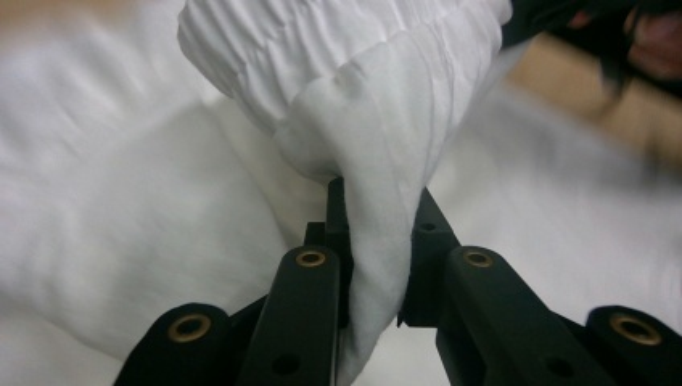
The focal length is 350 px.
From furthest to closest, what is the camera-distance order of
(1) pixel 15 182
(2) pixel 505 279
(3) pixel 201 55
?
(1) pixel 15 182
(3) pixel 201 55
(2) pixel 505 279

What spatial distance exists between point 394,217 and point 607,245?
0.236 meters

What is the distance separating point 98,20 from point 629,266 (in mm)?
455

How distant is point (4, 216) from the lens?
191 mm

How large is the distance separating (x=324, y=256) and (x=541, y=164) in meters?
0.260

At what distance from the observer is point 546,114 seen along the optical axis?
0.314 metres

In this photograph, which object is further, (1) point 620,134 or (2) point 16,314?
(1) point 620,134

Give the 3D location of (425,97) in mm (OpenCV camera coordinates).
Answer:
(22, -25, 92)

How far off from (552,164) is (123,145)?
1.039ft

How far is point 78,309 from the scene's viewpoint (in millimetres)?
171

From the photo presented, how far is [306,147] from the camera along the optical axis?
0.328 ft

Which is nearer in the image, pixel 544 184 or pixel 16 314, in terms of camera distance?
pixel 16 314

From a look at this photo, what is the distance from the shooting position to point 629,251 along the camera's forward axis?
0.784ft

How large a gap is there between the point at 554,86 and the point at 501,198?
0.173 m

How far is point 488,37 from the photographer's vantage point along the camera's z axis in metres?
0.134

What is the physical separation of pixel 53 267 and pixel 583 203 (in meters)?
0.340

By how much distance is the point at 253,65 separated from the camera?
0.111m

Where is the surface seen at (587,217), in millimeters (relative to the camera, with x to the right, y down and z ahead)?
(179, 18, 251)

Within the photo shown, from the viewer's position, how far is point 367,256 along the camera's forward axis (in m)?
0.079

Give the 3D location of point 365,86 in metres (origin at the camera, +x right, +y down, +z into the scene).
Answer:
(0.006, -0.027, 0.086)

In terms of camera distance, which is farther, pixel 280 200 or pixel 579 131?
pixel 579 131

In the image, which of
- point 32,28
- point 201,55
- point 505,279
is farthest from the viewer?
point 32,28

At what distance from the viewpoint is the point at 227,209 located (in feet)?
0.697
